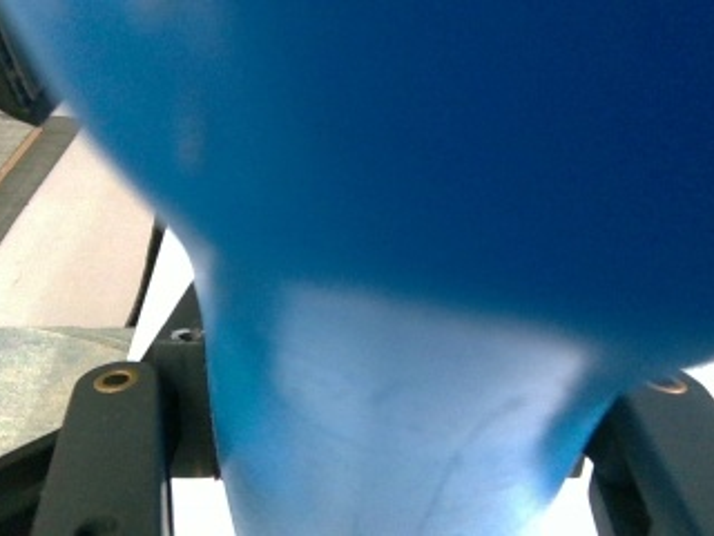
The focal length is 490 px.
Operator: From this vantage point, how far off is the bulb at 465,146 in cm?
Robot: around 4.2 cm
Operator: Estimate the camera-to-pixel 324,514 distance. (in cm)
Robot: around 7.4 cm
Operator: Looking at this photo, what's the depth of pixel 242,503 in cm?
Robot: around 8.3 cm
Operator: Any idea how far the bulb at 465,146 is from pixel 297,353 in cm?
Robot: around 3.0 cm
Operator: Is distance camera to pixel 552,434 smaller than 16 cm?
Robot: yes
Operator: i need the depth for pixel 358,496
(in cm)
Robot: around 7.1 cm
